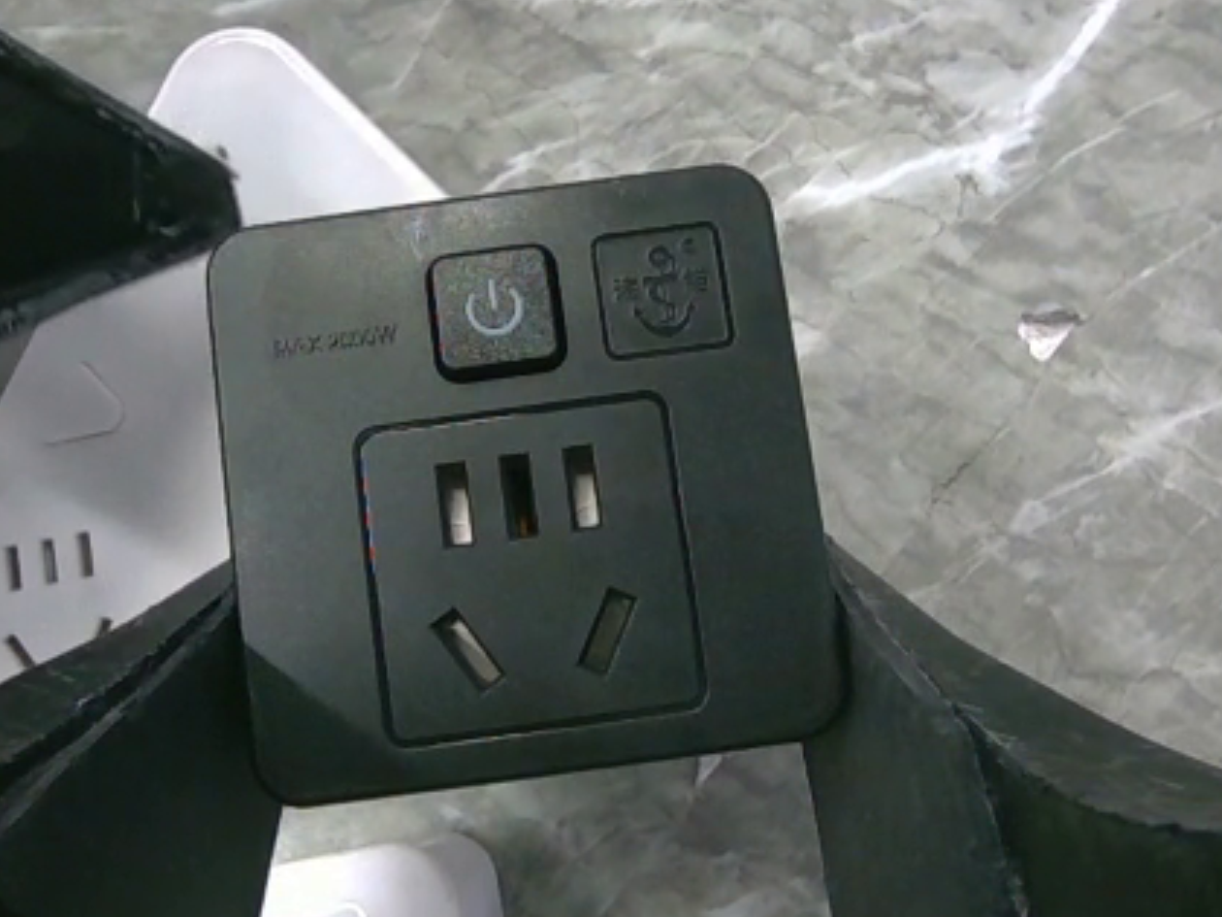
[request] Before I do anything, I need to know how wide the black plug adapter is.
[reply] Around 5.8 cm, I'd say.
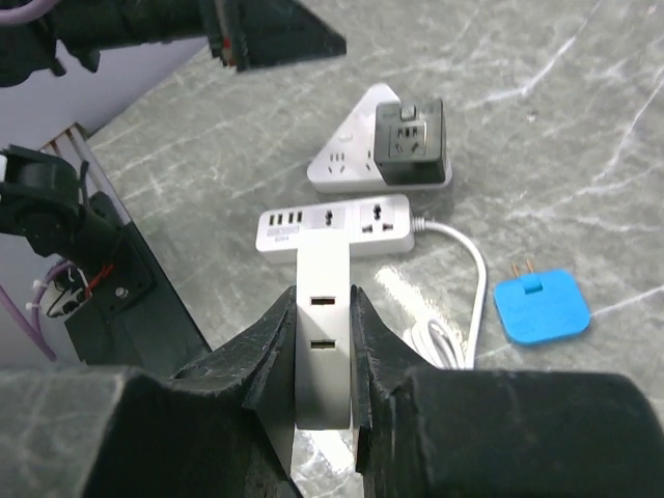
[request] Before I do anything, I need to know how wide the black adapter is.
[reply] Around 6.1 cm, I'd say.
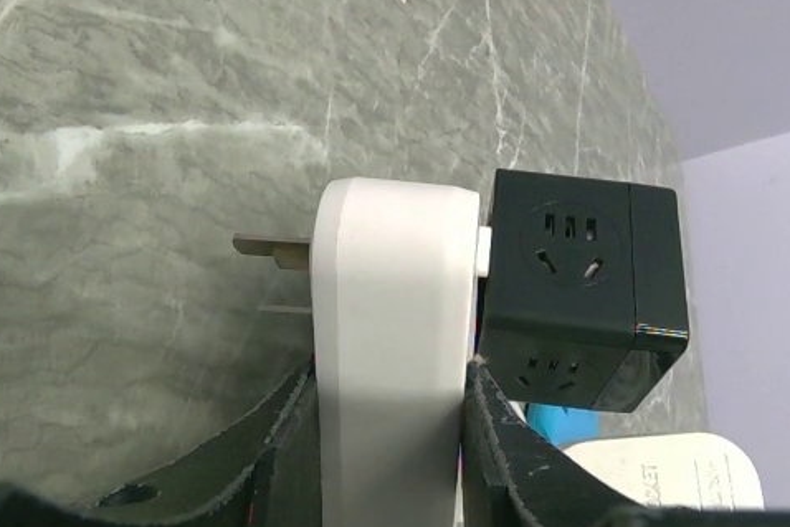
[request] Before I do anything, I need to know how wide the black cube socket is.
[reply] Around 5.8 cm, I'd say.
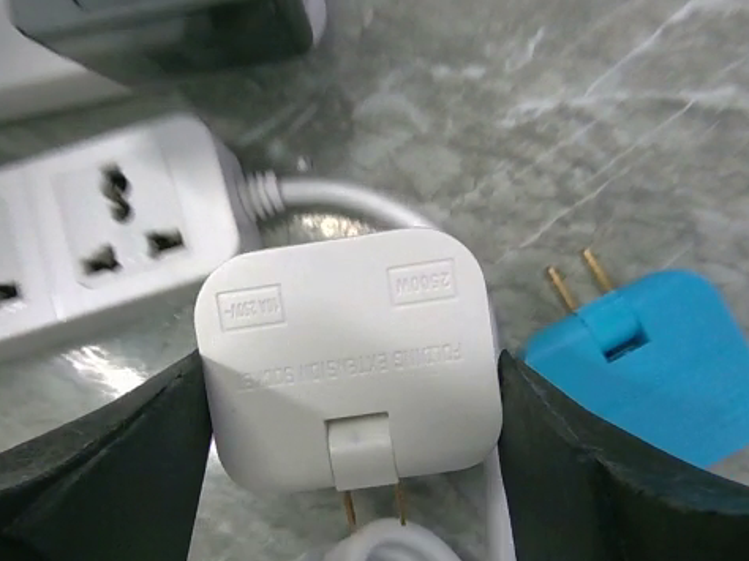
[request] Before I do anything, I need to know how wide the white adapter at 348,351 is.
[reply] Around 6.3 cm, I'd say.
